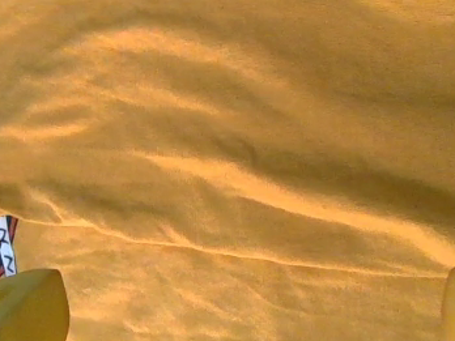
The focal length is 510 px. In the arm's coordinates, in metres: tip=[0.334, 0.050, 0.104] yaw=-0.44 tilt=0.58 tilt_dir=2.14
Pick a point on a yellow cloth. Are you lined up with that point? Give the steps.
Yellow cloth: at (339, 60)
Going straight down, the gripper lands at: (382, 168)
Error right in the picture ≈ -0.015 m
Error up in the picture ≈ 0.035 m
Picture right, in the arm's axes = (cos(yaw), sin(yaw)) = (cos(-0.44), sin(-0.44)) = (0.905, -0.426)
Picture up, in the arm's axes = (-sin(yaw), cos(yaw)) = (0.426, 0.905)
Move = error right * picture right + error up * picture up = -0.015 * (0.905, -0.426) + 0.035 * (0.426, 0.905) = (0.001, 0.038) m
Target = tip + move = (0.334, 0.050) + (0.001, 0.038) = (0.335, 0.088) m
Length of the move = sqrt(0.001^2 + 0.038^2) = 0.038 m
Lined up (within 0.02 m)? 0.038 >= 0.02, so no
